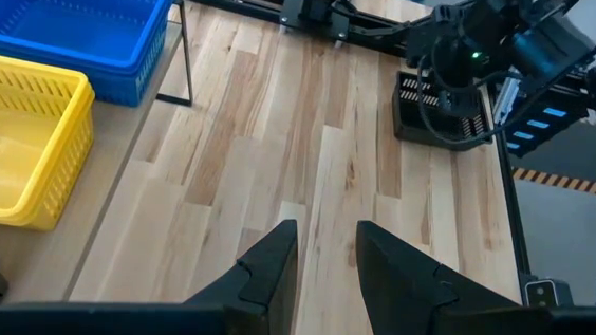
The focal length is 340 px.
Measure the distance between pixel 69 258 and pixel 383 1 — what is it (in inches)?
29.91

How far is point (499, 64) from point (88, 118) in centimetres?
47.7

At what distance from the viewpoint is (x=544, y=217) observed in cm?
186.7

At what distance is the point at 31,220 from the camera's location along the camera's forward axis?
219 mm

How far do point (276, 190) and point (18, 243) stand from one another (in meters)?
0.296

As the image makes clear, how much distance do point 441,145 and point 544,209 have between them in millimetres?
1759

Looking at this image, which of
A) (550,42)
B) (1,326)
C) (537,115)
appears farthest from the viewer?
(537,115)

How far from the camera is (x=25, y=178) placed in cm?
26.9

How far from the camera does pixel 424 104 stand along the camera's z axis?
58.6cm

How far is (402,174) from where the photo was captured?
54.8 centimetres

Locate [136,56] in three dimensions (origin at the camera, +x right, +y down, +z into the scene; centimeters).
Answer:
(-12.9, -8.9, 27.7)

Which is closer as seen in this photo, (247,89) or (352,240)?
(352,240)

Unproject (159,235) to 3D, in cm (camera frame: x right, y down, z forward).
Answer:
(-17.4, 8.5, 42.7)

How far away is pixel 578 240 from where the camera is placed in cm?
183.2

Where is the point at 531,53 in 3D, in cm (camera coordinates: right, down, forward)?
(28.0, -13.7, 40.9)

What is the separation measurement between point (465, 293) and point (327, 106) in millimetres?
540

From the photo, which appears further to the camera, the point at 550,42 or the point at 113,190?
the point at 550,42

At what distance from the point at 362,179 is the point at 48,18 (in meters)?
0.429

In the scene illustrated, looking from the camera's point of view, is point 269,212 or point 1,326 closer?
point 1,326

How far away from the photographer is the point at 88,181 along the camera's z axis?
0.291 m

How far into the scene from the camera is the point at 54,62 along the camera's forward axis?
0.880 feet

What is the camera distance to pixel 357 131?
0.572 m

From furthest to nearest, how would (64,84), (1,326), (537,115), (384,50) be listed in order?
(537,115), (384,50), (64,84), (1,326)
